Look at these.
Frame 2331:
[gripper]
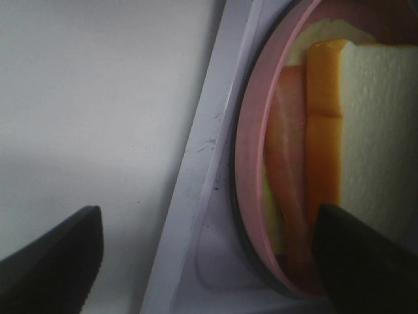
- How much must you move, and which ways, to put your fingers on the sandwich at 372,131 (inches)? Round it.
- 4 inches right, 0 inches up and 3 inches forward
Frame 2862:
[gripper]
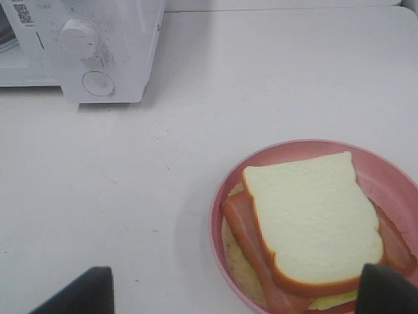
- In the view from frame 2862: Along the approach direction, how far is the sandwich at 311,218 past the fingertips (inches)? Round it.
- 9 inches
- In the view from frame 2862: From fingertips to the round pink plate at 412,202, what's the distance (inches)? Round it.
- 13 inches
